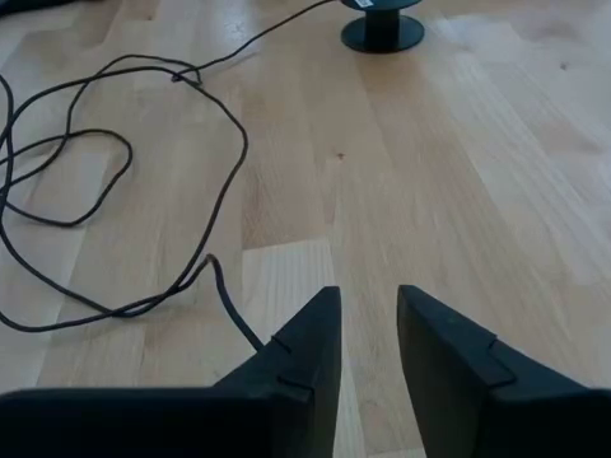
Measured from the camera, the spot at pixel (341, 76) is 30.1 cm away.
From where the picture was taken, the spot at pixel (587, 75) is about 26.8 cm away.
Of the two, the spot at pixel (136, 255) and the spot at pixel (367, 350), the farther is the spot at pixel (136, 255).
